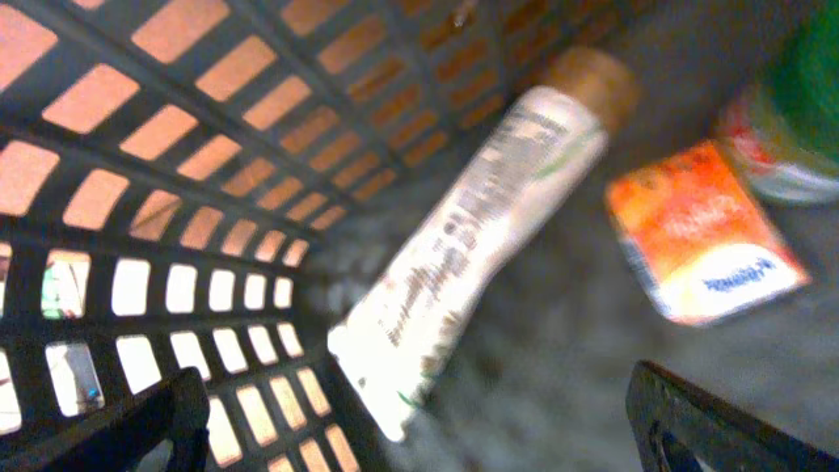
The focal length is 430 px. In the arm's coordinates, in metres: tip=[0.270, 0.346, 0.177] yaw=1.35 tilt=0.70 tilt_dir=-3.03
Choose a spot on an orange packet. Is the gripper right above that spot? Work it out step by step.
Orange packet: pixel (715, 262)
Where the gripper would land: (490, 349)
Offset right in the image ≈ 0.105 m
Offset up in the image ≈ 0.042 m
Image right, in the arm's axes = (cos(yaw), sin(yaw)) = (cos(1.35), sin(1.35)) = (0.219, 0.976)
Image up, in the arm's axes = (-sin(yaw), cos(yaw)) = (-0.976, 0.219)
Move = offset right × image right + offset up × image up = 0.105 × (0.219, 0.976) + 0.042 × (-0.976, 0.219) = (-0.018, 0.112) m
Target = tip + move = (0.270, 0.346) + (-0.018, 0.112) = (0.252, 0.458) m
Length of the move = √((-0.018)² + 0.112²) = 0.113 m
Lined up (within 0.02 m)? 0.113 ≥ 0.02, so no
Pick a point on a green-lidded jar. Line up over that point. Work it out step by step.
Green-lidded jar: pixel (779, 123)
Where the gripper would land: (490, 349)
Offset right in the image ≈ 0.120 m
Offset up in the image ≈ 0.090 m
Image right, in the arm's axes = (cos(yaw), sin(yaw)) = (cos(1.35), sin(1.35)) = (0.219, 0.976)
Image up, in the arm's axes = (-sin(yaw), cos(yaw)) = (-0.976, 0.219)
Move = offset right × image right + offset up × image up = 0.120 × (0.219, 0.976) + 0.090 × (-0.976, 0.219) = (-0.062, 0.137) m
Target = tip + move = (0.270, 0.346) + (-0.062, 0.137) = (0.208, 0.483) m
Length of the move = √((-0.062)² + 0.137²) = 0.150 m
Lined up before moving (within 0.02 m)? 0.150 ≥ 0.02, so no
